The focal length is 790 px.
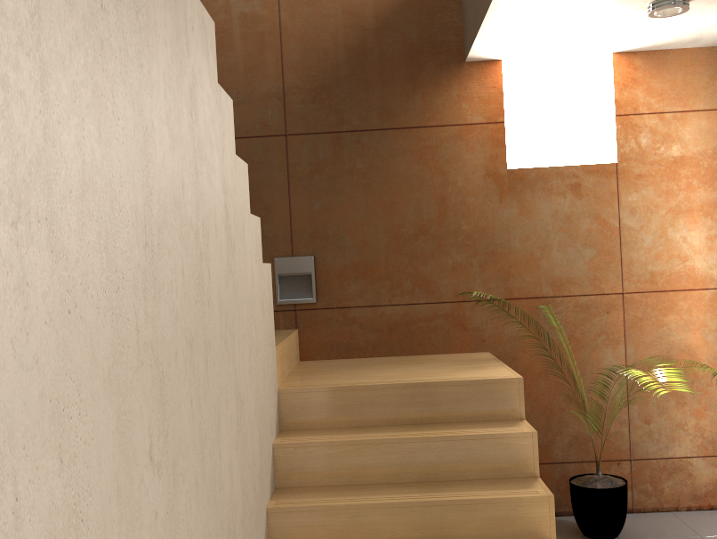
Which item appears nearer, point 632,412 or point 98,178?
point 98,178

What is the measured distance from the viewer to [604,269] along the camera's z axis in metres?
4.35

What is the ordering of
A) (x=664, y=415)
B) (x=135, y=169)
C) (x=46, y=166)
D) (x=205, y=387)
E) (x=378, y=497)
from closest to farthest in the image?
1. (x=46, y=166)
2. (x=135, y=169)
3. (x=205, y=387)
4. (x=378, y=497)
5. (x=664, y=415)

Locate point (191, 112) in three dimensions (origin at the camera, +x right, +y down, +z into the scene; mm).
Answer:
(-423, -397, 2002)

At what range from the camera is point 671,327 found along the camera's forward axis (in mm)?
4344

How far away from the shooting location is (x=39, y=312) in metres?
1.03

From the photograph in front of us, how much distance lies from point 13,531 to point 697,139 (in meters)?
4.22

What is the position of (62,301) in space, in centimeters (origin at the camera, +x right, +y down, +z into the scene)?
(-42, 5, 111)

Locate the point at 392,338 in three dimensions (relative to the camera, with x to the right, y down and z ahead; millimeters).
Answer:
(189, 380, 4374)

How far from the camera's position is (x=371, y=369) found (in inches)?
153

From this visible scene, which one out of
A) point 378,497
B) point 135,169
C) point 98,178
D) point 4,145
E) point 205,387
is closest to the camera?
point 4,145

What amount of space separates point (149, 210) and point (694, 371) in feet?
11.9

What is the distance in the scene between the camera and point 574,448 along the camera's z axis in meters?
4.36

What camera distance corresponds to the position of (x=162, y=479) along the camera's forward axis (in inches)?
61.1

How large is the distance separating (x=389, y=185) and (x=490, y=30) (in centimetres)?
100

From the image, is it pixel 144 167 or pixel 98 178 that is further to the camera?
pixel 144 167

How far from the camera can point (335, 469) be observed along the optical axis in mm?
3129

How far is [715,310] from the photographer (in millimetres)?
4338

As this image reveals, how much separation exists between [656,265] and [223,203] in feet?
9.31

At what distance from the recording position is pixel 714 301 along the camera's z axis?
4338mm

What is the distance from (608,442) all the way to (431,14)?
2542mm

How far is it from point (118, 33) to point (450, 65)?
3151 millimetres

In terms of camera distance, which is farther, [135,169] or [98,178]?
[135,169]
